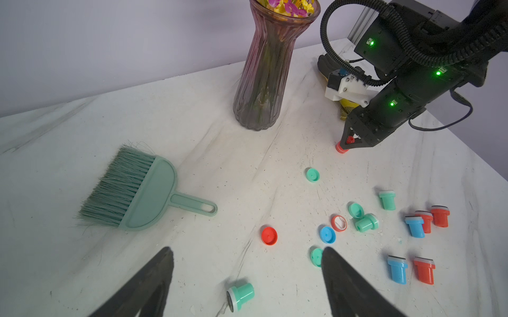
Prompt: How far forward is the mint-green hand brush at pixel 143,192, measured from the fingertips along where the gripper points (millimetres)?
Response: Depth-wise, along the approach, the mint-green hand brush at pixel 143,192 lies in front of the fingers by 172 mm.

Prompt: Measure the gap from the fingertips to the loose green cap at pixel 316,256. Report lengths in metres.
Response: The distance from the fingertips to the loose green cap at pixel 316,256 is 0.250 m.

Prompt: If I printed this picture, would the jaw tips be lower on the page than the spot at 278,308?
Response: No.

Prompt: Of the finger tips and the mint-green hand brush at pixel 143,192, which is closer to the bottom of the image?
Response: The finger tips are closer to the bottom edge than the mint-green hand brush at pixel 143,192.

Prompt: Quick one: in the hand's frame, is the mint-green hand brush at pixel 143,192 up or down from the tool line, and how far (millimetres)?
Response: The up/down move of the end effector in its own frame that lines it up with the mint-green hand brush at pixel 143,192 is 93 mm down.

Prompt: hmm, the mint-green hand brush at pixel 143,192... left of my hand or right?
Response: To line up with the mint-green hand brush at pixel 143,192, the gripper must shift left.

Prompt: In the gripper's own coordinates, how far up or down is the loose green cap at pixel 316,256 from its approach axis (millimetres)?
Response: The TCP, moving up or down in gripper coordinates to center on the loose green cap at pixel 316,256, needs to go 183 mm down.

